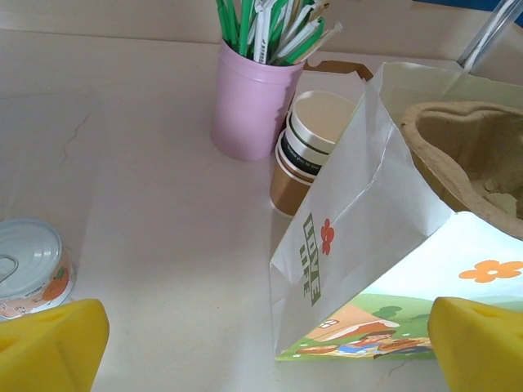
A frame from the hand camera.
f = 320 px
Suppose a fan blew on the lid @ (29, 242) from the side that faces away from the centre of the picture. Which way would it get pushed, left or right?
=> right
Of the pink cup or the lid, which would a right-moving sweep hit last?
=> the pink cup
